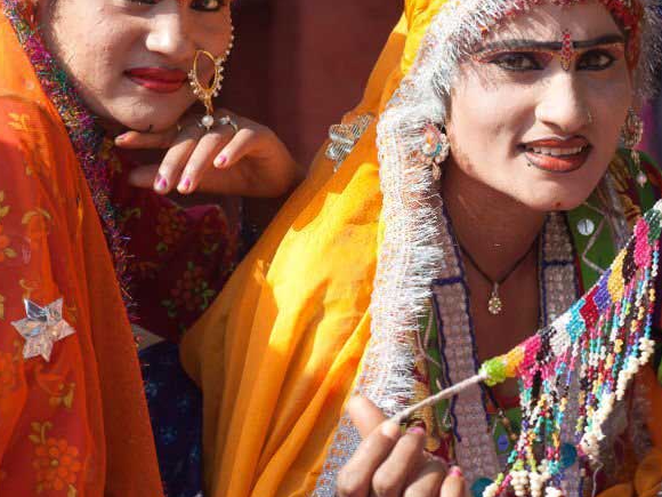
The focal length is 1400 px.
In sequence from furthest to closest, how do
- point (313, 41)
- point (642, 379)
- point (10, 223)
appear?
1. point (313, 41)
2. point (642, 379)
3. point (10, 223)

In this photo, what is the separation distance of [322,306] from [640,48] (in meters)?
0.84

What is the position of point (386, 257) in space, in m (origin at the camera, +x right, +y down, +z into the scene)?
(0.11, 0.02, 2.71)

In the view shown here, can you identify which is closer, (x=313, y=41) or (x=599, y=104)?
(x=599, y=104)

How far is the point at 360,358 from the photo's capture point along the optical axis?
8.80ft

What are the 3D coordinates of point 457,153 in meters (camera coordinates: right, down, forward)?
(0.25, -0.19, 2.75)

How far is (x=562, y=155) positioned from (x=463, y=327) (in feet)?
1.37

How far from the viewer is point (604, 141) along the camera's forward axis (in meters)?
2.66

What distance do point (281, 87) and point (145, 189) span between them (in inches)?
107

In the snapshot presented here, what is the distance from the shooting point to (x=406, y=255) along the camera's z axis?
2.70 metres

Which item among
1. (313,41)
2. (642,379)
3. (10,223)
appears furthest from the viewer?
(313,41)

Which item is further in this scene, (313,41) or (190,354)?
(313,41)

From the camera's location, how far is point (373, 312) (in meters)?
2.68

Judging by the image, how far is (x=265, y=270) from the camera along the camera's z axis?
282cm

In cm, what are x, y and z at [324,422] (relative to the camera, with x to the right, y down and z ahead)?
(-1, 33, 268)

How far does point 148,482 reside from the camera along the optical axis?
104 inches

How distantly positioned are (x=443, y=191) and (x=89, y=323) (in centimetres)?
76

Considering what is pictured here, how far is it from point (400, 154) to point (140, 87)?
0.52 m

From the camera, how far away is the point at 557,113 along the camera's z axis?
2.58 m

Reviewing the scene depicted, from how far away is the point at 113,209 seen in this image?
2921mm

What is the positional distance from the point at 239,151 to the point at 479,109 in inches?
19.1

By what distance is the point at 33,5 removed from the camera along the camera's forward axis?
9.05 ft

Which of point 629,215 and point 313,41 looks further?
point 313,41
